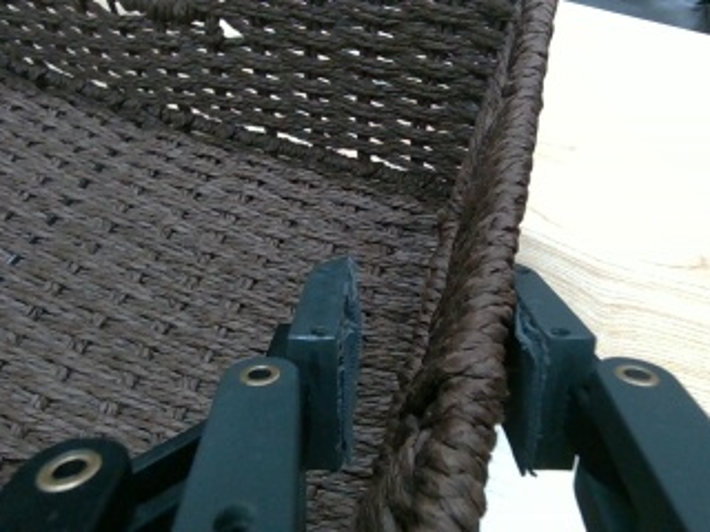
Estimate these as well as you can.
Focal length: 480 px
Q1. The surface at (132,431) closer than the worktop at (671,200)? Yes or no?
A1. Yes

